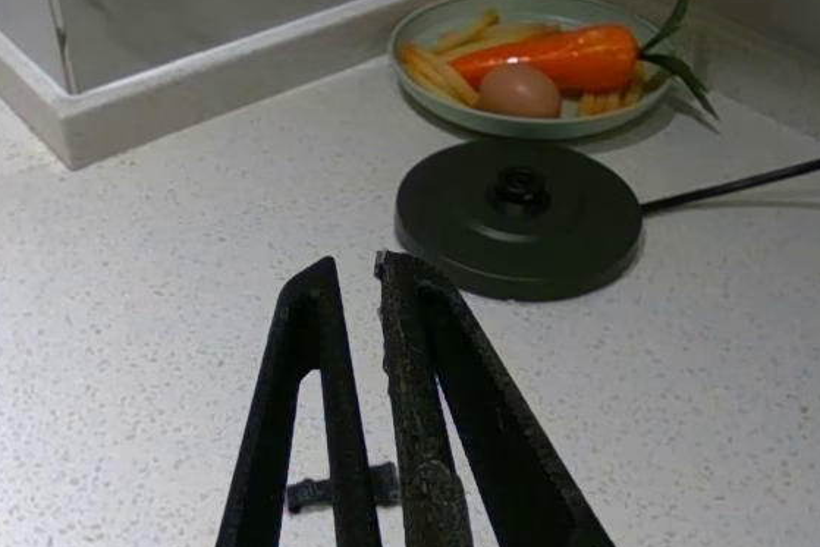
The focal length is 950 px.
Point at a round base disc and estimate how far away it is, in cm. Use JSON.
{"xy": [514, 210], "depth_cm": 54.8}
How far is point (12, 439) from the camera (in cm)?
46.0
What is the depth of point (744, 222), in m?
0.56
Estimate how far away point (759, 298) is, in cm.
50.8
